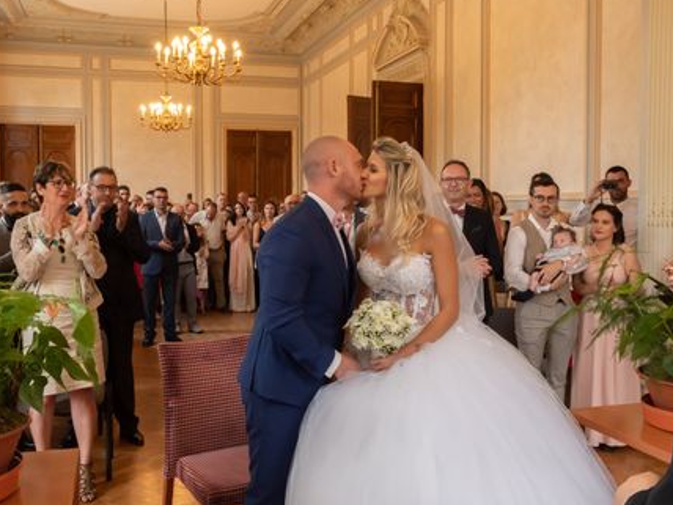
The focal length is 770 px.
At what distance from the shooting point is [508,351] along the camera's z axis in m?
2.76

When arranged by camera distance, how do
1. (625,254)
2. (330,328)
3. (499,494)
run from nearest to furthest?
(499,494), (330,328), (625,254)

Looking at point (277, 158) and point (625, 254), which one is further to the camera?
point (277, 158)

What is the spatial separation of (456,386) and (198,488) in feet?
3.28

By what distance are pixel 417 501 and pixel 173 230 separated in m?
6.74

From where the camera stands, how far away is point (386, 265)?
2.88 metres

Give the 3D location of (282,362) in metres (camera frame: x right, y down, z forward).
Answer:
(-0.18, 0.37, 2.59)

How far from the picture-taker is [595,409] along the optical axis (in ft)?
7.84

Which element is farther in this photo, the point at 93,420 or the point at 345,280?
the point at 93,420

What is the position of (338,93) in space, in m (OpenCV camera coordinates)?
(0.04, -2.67, 12.98)

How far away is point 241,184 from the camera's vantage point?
1508 cm

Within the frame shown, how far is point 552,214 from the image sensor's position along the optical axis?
5044 millimetres

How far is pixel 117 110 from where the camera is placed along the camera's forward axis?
1450cm

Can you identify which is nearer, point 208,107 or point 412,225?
point 412,225

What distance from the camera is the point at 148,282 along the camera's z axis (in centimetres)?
848

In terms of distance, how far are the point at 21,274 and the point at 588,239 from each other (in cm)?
460

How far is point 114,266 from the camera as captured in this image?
14.5 ft

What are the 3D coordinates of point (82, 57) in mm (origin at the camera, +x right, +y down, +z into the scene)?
(-4754, -3650, 14289)

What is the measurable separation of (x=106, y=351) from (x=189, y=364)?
180 cm

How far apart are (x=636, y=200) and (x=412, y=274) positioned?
370 cm

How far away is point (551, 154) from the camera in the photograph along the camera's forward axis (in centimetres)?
703

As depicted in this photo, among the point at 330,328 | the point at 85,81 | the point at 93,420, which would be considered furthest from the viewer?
the point at 85,81

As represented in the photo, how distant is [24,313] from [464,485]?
1.29m
